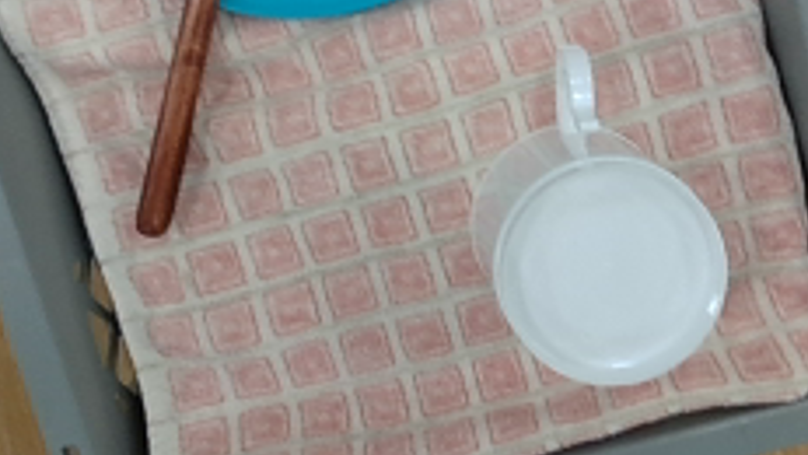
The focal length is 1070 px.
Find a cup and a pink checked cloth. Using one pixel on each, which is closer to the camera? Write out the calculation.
Cup: pixel (599, 250), depth ≈ 30.9 cm
Pink checked cloth: pixel (330, 358), depth ≈ 39.4 cm
Compare the depths: 30.9 < 39.4
Answer: cup
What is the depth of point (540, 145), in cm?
35.2
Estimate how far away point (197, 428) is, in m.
0.396
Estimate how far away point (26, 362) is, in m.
0.367
